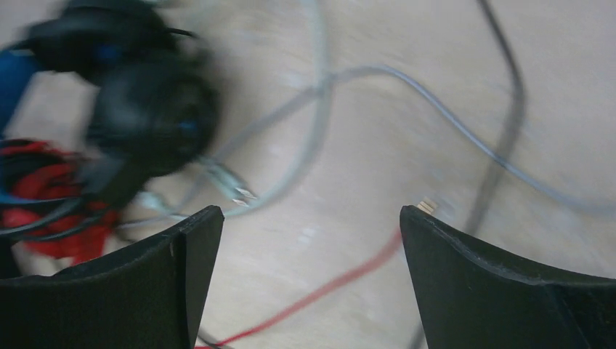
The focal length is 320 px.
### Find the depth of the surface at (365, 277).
24.1 cm

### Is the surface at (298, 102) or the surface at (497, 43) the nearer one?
The surface at (497, 43)

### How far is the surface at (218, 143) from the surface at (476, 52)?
23.0 cm

